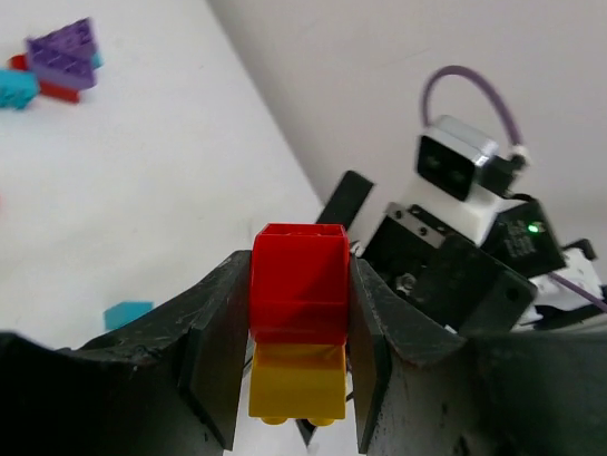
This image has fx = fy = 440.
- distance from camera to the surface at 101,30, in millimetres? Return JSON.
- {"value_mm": 547}
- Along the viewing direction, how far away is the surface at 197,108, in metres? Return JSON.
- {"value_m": 0.636}
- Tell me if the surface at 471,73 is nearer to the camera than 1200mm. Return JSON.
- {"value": true}
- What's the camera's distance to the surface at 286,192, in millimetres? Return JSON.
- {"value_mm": 737}
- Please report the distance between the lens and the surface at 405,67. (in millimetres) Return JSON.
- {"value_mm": 711}
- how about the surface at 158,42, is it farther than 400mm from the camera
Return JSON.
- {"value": true}
